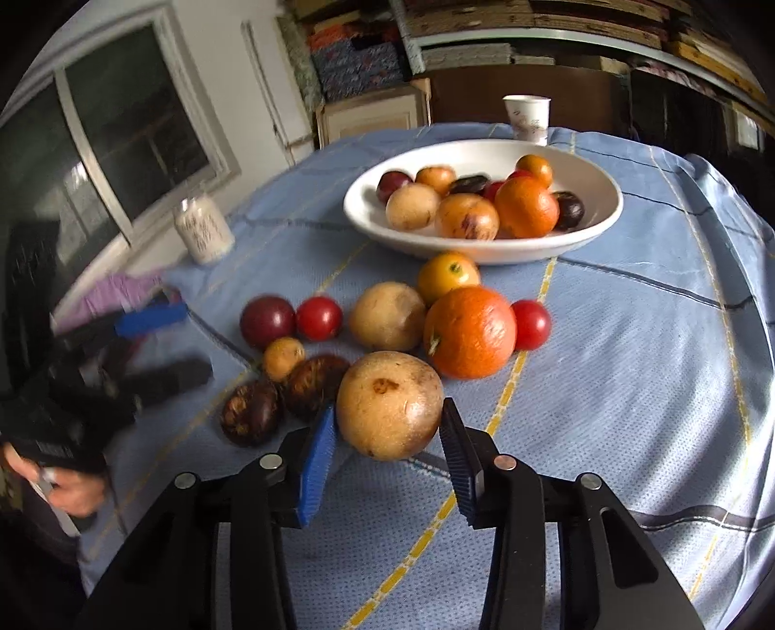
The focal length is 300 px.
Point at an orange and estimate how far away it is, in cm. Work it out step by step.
Location: (470, 332)
Endpoints: (470, 285), (470, 380)
Apparent size = 380 - 285 = 95 px
True size ≈ 4.3 cm
Depth = focal length × true size / apparent size = 300 × 4.3 / 95 = 13.6 cm
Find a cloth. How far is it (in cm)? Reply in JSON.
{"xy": [630, 369], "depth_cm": 12.5}
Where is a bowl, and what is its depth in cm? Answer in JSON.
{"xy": [596, 228], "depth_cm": 14.9}
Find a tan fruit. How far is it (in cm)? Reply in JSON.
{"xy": [390, 405], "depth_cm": 10.5}
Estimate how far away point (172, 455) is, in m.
0.15
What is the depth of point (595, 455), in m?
0.10
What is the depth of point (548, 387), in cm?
13.6
